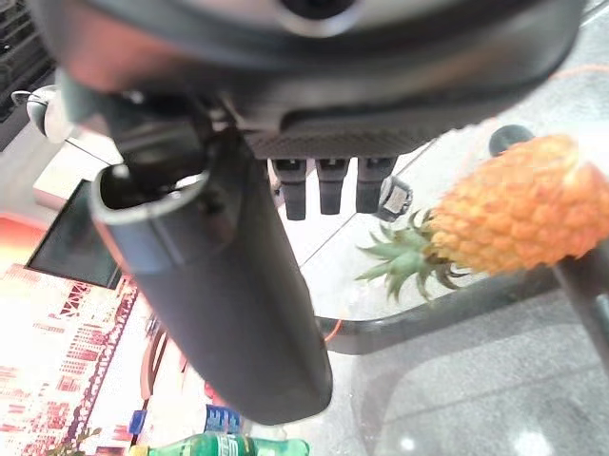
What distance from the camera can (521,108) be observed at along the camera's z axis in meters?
0.277

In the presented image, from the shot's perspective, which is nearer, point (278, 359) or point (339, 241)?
point (278, 359)

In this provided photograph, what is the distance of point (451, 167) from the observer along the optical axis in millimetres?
326

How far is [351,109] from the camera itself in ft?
0.169

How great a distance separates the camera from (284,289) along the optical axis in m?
0.062

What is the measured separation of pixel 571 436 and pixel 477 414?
6.2cm

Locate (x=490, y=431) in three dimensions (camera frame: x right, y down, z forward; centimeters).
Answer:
(13.8, 14.5, 21.2)

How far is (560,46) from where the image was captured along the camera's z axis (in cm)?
4.5

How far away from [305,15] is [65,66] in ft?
0.135

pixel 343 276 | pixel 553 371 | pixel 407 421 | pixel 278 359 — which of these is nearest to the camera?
pixel 278 359

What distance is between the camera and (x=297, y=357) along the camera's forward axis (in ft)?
0.224

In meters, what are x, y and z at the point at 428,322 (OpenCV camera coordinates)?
(0.126, 0.087, 0.290)

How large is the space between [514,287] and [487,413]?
100 mm

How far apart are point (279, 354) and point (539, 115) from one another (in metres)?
0.324

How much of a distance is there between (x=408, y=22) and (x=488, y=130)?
0.328 m

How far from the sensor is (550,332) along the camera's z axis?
20.2cm

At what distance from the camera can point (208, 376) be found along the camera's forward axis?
0.205 feet

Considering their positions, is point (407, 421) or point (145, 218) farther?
point (407, 421)

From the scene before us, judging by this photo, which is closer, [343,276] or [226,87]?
[226,87]

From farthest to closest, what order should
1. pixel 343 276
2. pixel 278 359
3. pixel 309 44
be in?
pixel 343 276 → pixel 278 359 → pixel 309 44

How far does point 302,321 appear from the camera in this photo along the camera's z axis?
6.8cm

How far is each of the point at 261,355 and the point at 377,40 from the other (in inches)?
2.42

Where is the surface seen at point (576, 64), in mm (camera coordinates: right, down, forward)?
(237, -151, 245)
